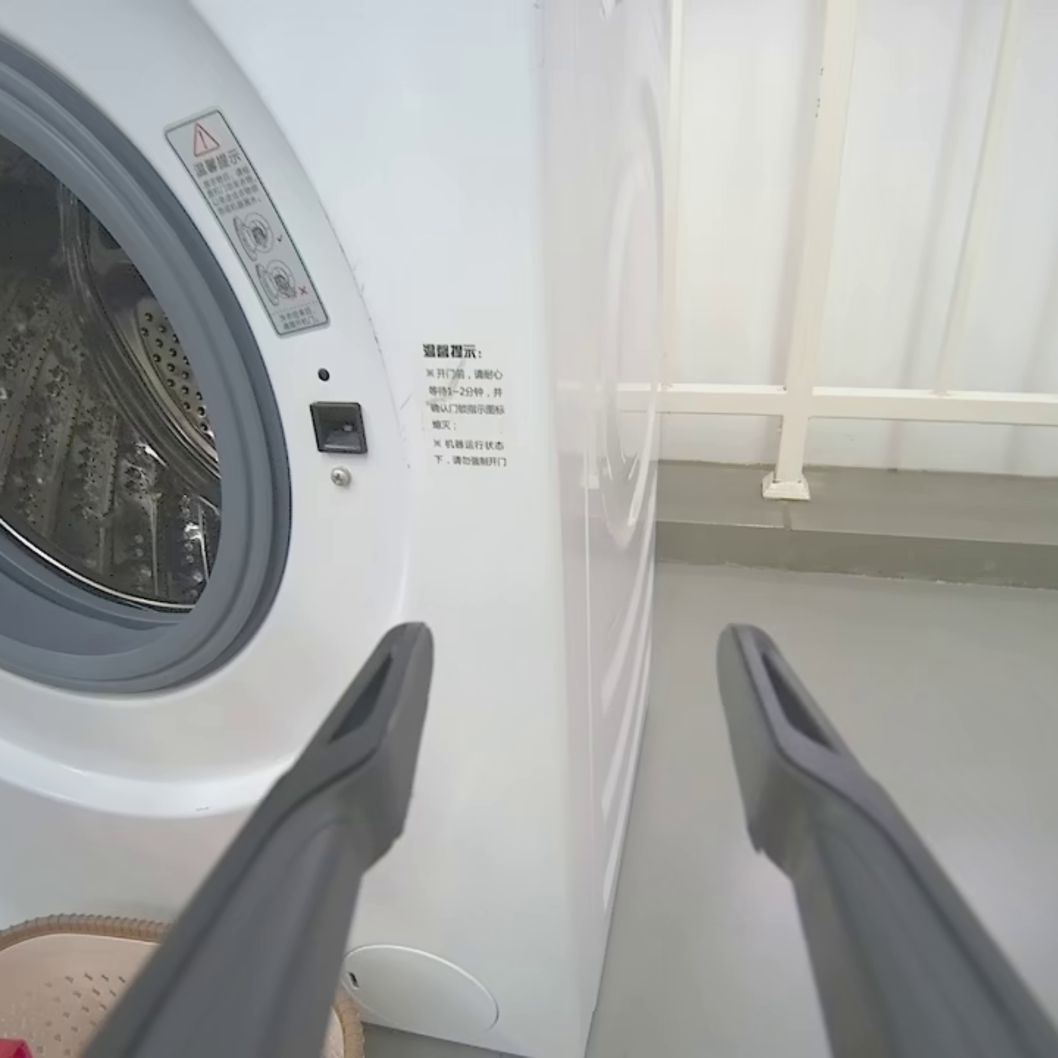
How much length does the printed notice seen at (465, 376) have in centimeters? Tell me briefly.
around 4.6 centimetres
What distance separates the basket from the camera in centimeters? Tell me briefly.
Approximately 47.7 centimetres.
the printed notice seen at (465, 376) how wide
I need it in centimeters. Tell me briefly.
Maybe 3.2 centimetres.
